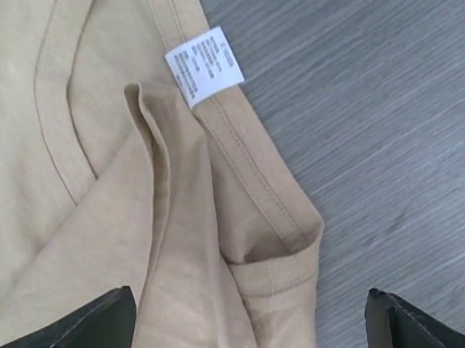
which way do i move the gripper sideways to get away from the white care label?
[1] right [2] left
1
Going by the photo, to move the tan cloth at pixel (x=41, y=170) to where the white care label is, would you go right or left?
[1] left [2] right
2
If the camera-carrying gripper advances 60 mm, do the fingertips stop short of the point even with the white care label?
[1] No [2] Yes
2
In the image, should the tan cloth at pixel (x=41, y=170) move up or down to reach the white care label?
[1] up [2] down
1
